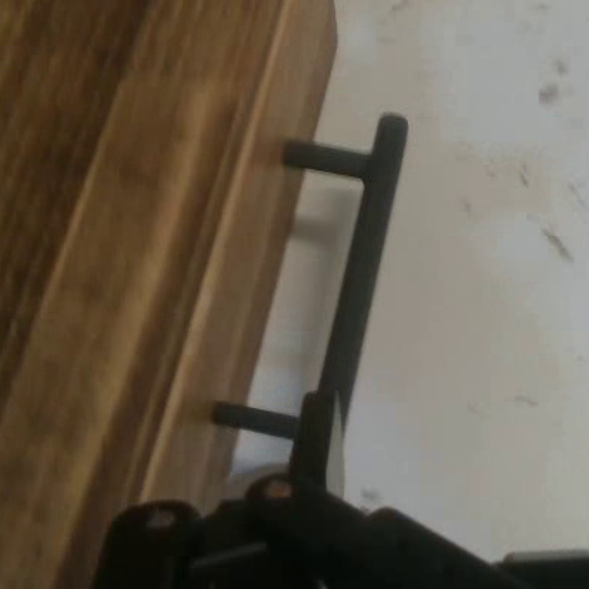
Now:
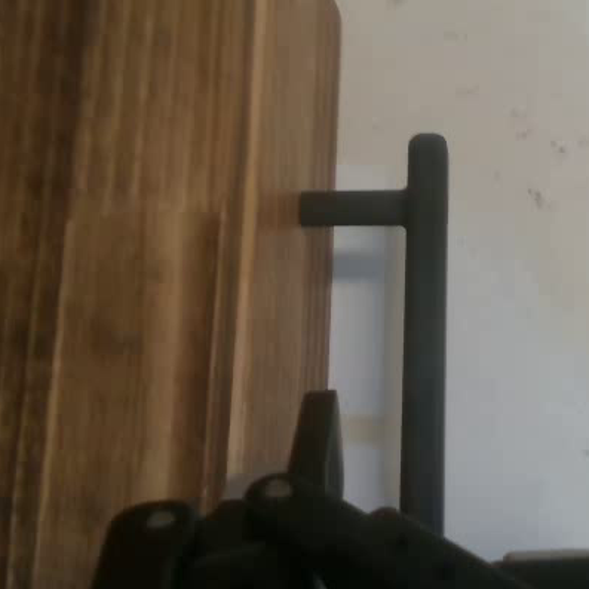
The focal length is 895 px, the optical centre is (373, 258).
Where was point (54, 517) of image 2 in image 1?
[60, 289]
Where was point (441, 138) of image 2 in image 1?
[405, 122]
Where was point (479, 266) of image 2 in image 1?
[411, 247]
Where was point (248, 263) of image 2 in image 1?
[249, 150]
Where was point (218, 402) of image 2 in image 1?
[207, 237]
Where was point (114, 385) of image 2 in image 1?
[130, 205]
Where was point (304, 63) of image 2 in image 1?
[311, 48]
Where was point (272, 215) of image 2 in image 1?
[269, 133]
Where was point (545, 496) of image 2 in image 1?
[429, 433]
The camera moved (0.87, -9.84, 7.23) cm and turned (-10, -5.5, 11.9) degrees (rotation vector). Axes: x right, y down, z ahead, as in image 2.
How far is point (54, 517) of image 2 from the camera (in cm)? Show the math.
Match in image 1: (60, 289)
Lens distortion: small
Corrected for the turn = (60, 289) rotated by (10, 5.5, -11.9) degrees = (149, 188)
Shift in y = 188 - 517 = -329 px
Pixels from centre = 188 - 258 = -70 px
Depth = (focal length · move down - pixels from centre · move ahead) / shift = (895 · (-9.84) - (-70) · 7.23) / (-329) = (-8806.8 - (-506.1)) / (-329) = -8300.7 / (-329) = 25.2 cm
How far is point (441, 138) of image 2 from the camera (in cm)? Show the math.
Match in image 1: (405, 122)
Lens distortion: small
Corrected for the turn = (405, 122) rotated by (10, 5.5, -11.9) degrees = (447, -58)
Shift in y = -58 - 138 = -196 px
Pixels from centre = -58 - 258 = -316 px
Depth = (focal length · move down - pixels from centre · move ahead) / shift = (895 · (-9.84) - (-316) · 7.23) / (-196) = (-8806.8 - (-2284.68)) / (-196) = -6522.12 / (-196) = 33.3 cm
